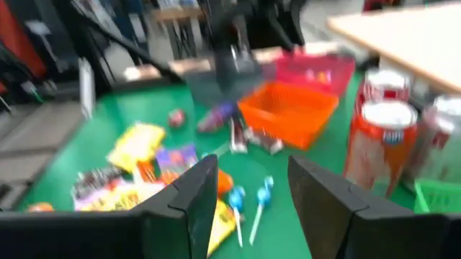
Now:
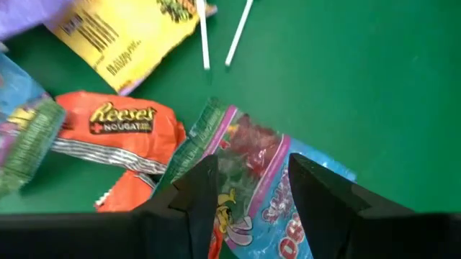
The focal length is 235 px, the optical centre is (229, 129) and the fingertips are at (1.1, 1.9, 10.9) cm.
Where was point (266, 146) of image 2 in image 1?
out of view
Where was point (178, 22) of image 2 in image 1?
[227, 224]
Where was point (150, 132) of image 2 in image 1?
out of view
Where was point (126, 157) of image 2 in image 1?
out of view
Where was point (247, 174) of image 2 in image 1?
out of view
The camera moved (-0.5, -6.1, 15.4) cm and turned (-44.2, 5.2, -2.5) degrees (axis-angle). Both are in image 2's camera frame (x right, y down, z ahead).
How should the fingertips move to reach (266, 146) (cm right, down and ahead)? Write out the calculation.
Match in image 1: out of view, so can't triangulate
Depth ~ 12.8 cm
Right of the camera = (x - centre x) * depth / focal length = (266 - 229) * 12.8 / 235 = 2.0 cm
Down from the camera = (y - centre y) * depth / focal length = (146 - 129) * 12.8 / 235 = 0.9 cm
Offset = (right, down, depth) - fingertips = (2.0, 0.9, 12.8) - (1.1, 1.9, 10.9) = (0.9, -1.0, 1.9) cm
Would the fingertips close on that exact spot? no
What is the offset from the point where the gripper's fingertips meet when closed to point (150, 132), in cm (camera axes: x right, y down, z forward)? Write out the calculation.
Match in image 1: out of view, so can't triangulate
Depth ~ 12.1 cm
Right of the camera = (x - centre x) * depth / focal length = (150 - 229) * 12.1 / 235 = -4.1 cm
Down from the camera = (y - centre y) * depth / focal length = (132 - 129) * 12.1 / 235 = 0.2 cm
Offset = (right, down, depth) - fingertips = (-4.1, 0.2, 12.1) - (1.1, 1.9, 10.9) = (-5.2, -1.7, 1.2) cm
Would the fingertips close on that exact spot? no
